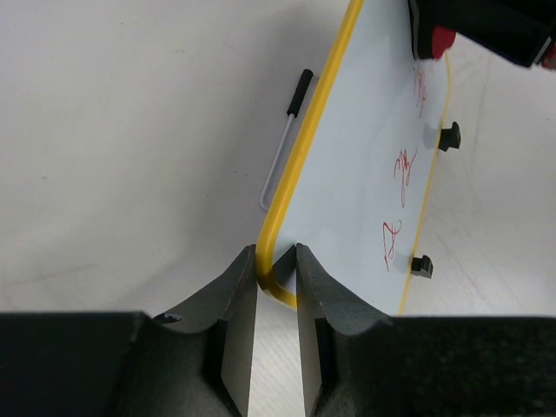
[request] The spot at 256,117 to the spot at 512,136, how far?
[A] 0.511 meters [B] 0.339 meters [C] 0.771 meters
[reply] B
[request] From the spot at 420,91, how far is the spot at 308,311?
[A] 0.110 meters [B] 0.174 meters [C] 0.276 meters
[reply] C
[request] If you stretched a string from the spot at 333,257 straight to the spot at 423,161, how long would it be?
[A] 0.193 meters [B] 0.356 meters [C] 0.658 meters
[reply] A
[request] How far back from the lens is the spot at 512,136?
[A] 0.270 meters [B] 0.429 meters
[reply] B
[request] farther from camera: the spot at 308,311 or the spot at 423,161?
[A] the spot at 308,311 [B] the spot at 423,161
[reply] B
